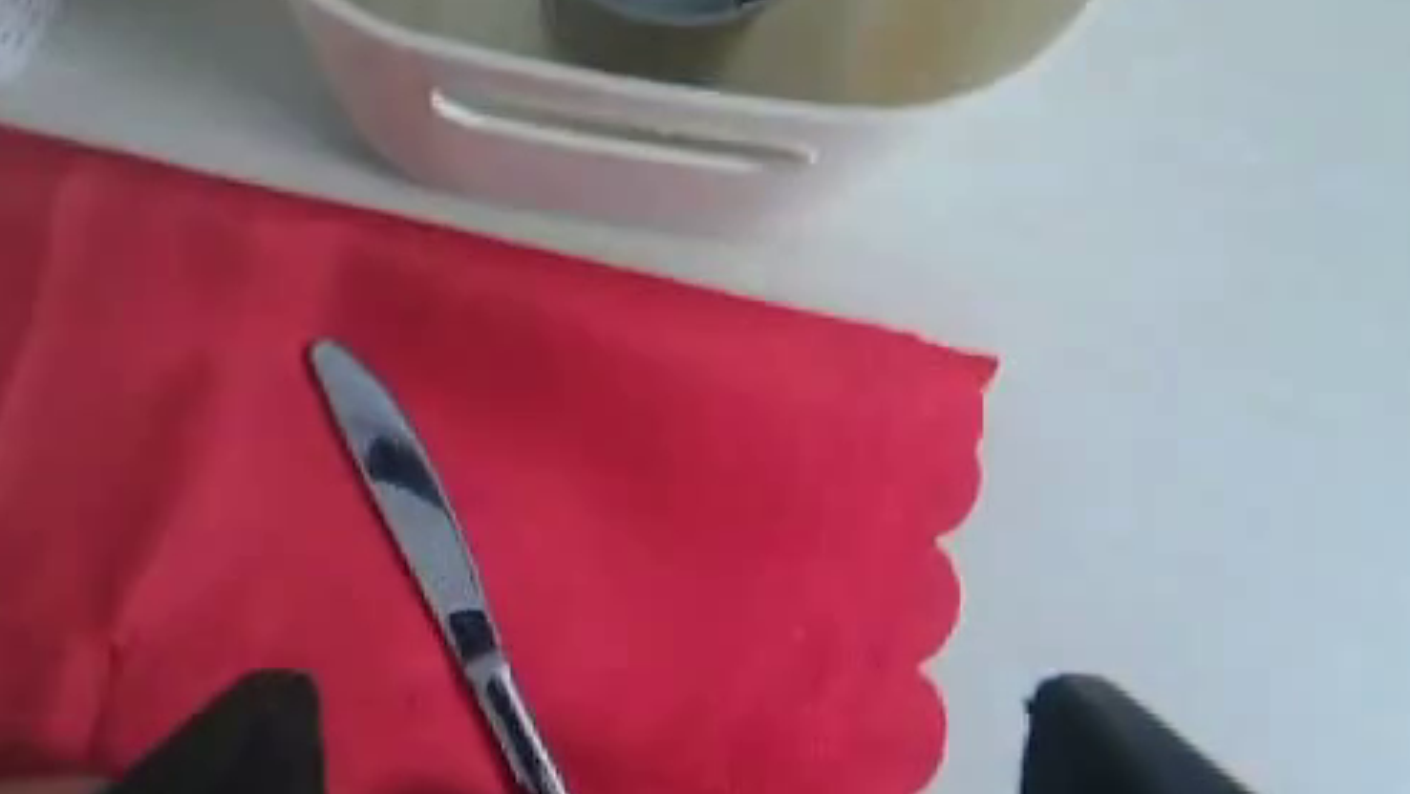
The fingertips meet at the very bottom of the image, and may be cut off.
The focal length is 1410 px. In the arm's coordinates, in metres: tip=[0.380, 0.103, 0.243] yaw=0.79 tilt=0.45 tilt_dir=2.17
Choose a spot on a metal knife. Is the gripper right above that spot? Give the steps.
Metal knife: at (382, 445)
Spot straight below the gripper: (564, 587)
Offset right in the image ≈ -0.049 m
Offset up in the image ≈ 0.037 m
Image right, in the arm's axes = (cos(yaw), sin(yaw)) = (cos(0.79), sin(0.79)) = (0.704, 0.710)
Image up, in the arm's axes = (-sin(yaw), cos(yaw)) = (-0.710, 0.704)
Move = offset right × image right + offset up × image up = -0.049 × (0.704, 0.710) + 0.037 × (-0.710, 0.704) = (-0.061, -0.009) m
New position = tip + move = (0.380, 0.103) + (-0.061, -0.009) = (0.319, 0.094) m
Distance to move = √((-0.061)² + (-0.009)²) = 0.062 m
Lined up (within 0.02 m)? 0.062 ≥ 0.02, so no
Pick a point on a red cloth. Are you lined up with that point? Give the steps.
Red cloth: at (58, 503)
Spot straight below the gripper: (564, 587)
Offset right in the image ≈ -0.130 m
Offset up in the image ≈ 0.020 m
Image right, in the arm's axes = (cos(yaw), sin(yaw)) = (cos(0.79), sin(0.79)) = (0.704, 0.710)
Image up, in the arm's axes = (-sin(yaw), cos(yaw)) = (-0.710, 0.704)
Move = offset right × image right + offset up × image up = -0.130 × (0.704, 0.710) + 0.020 × (-0.710, 0.704) = (-0.106, -0.078) m
New position = tip + move = (0.380, 0.103) + (-0.106, -0.078) = (0.274, 0.025) m
Distance to move = √((-0.106)² + (-0.078)²) = 0.132 m
Lined up (within 0.02 m)? 0.132 ≥ 0.02, so no
